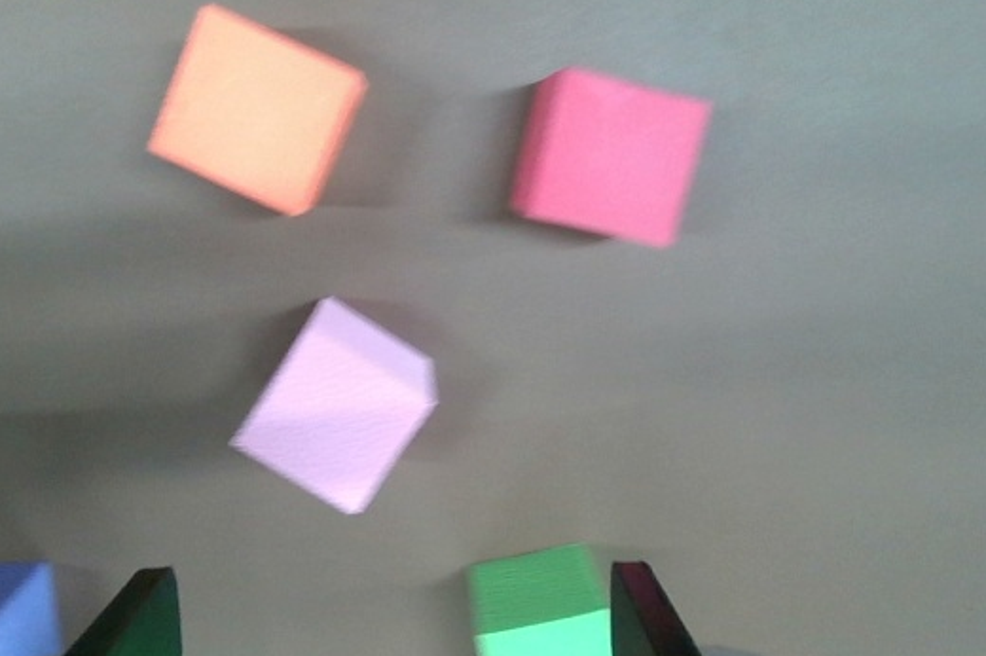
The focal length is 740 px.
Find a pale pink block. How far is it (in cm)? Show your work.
Pixel: (349, 397)
Endpoints: (279, 369), (404, 448)
Apparent size = sqrt((404 - 279)**2 + (448 - 369)**2) = 148 px
Real size ~ 6.1 cm
Distance = focal length * real size / apparent size = 740 * 6.1 / 148 = 30.5 cm
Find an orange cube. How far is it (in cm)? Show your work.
Pixel: (260, 107)
Endpoints: (222, 184), (288, 39)
Apparent size = sqrt((288 - 222)**2 + (184 - 39)**2) = 159 px
Real size ~ 6.0 cm
Distance = focal length * real size / apparent size = 740 * 6.0 / 159 = 27.9 cm
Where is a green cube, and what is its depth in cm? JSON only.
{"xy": [539, 601], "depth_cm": 34.8}
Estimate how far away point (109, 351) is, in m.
0.355
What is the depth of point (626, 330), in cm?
36.6
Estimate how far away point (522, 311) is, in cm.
36.1
